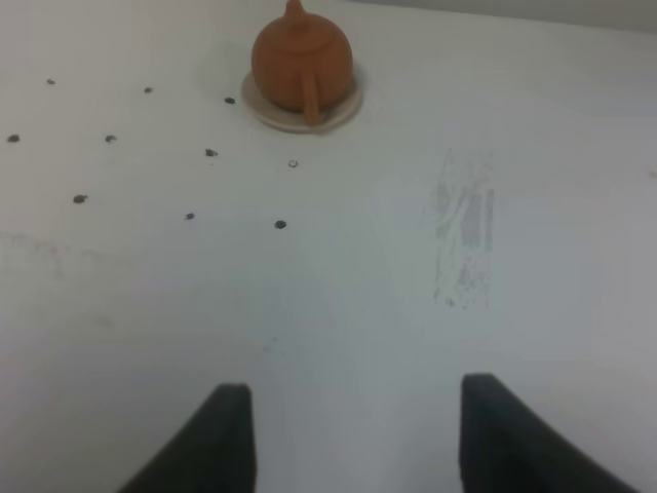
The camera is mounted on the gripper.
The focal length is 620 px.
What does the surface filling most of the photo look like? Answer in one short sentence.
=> It is a flat, pale surface with small dark spots and grey scuff marks.
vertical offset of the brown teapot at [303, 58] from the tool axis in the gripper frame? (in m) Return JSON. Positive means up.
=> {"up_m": 0.020}
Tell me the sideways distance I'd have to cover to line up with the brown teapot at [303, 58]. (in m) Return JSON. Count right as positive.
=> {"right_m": -0.011}
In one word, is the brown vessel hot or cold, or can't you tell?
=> Unknown
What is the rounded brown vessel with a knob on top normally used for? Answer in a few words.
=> Brewing and pouring tea
